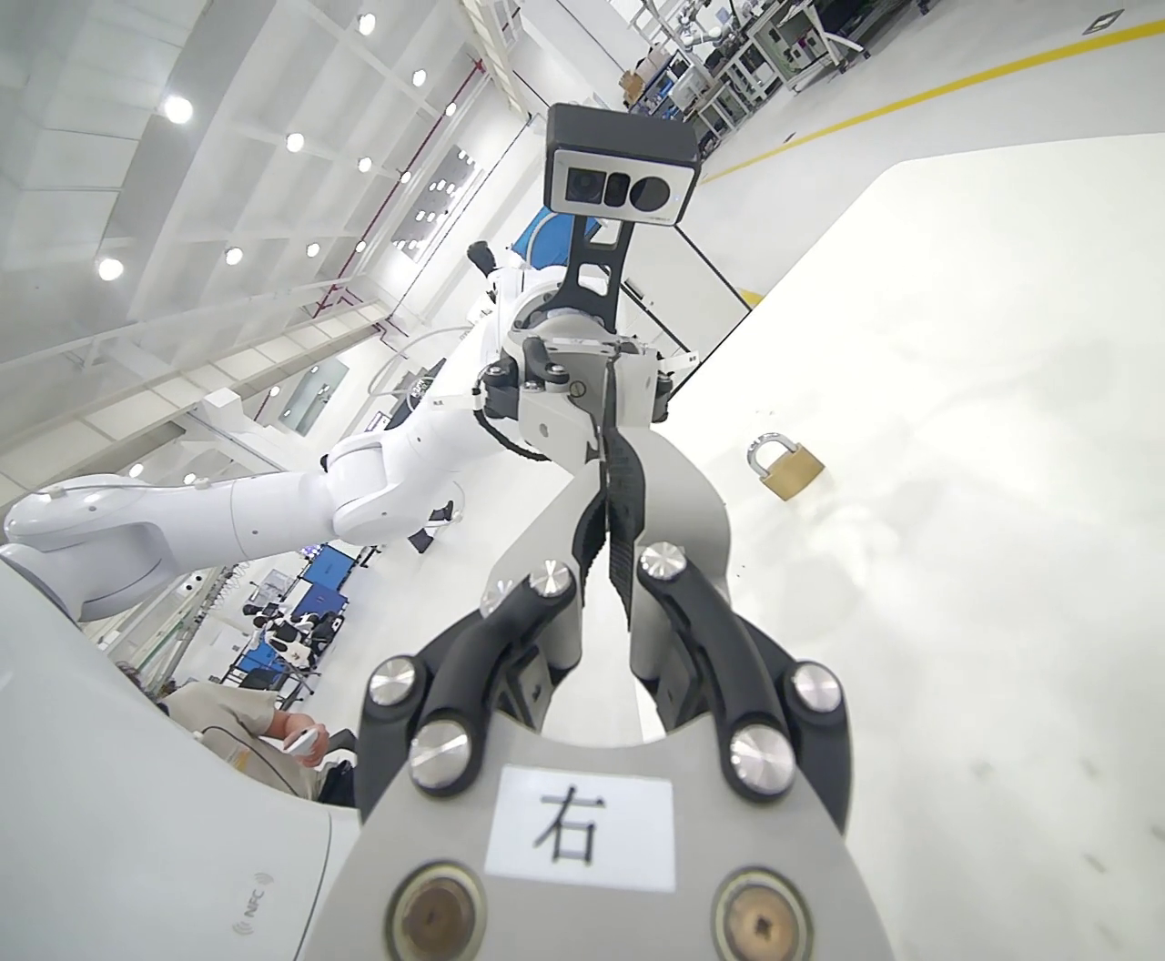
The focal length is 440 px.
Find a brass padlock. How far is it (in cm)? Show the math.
Position in the image: (785, 464)
Edge pixels: (762, 482), (799, 444)
Apparent size = √((799 − 762)² + (482 − 444)²) = 53 px
Physical size ≈ 4.3 cm
Depth = focal length × physical size / apparent size = 440 × 4.3 / 53 = 35.7 cm
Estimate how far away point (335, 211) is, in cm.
514.7
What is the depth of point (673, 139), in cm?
18.3
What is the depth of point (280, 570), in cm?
471.4
